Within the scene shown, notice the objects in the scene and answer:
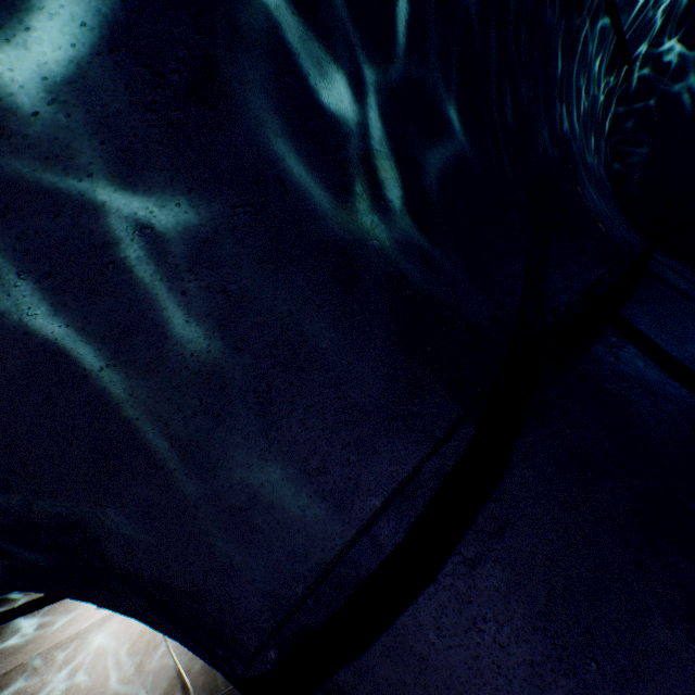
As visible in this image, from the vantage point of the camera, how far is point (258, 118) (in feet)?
3.54

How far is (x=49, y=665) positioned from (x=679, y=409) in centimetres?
560

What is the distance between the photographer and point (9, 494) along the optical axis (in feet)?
3.54

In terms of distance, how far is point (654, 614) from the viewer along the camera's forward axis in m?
0.90

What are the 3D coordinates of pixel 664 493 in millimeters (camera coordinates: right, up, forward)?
(974, -449, 1069)

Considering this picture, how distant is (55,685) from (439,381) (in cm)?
528

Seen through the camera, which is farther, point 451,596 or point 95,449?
point 95,449

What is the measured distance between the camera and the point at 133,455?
105 centimetres

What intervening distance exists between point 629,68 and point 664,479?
656cm

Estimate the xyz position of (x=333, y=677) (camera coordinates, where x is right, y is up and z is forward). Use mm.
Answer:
(-40, -974, 1027)

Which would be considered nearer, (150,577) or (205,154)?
(205,154)

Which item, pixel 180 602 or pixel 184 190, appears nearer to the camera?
pixel 184 190

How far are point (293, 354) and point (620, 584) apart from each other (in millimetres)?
1104

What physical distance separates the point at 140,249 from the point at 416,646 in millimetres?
1352

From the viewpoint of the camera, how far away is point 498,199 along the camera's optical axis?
5.89 ft

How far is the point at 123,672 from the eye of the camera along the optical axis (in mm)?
4156

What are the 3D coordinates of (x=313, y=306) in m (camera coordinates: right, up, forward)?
(-0.11, 0.13, 1.11)

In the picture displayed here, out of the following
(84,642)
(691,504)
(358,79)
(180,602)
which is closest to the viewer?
(691,504)

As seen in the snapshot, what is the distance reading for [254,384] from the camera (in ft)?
3.49

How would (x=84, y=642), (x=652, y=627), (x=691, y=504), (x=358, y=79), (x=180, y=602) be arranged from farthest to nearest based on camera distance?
(x=84, y=642) > (x=358, y=79) > (x=180, y=602) > (x=691, y=504) > (x=652, y=627)

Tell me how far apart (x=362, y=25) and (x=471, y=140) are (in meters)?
0.77

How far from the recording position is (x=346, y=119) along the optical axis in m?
1.23

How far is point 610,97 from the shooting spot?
494cm
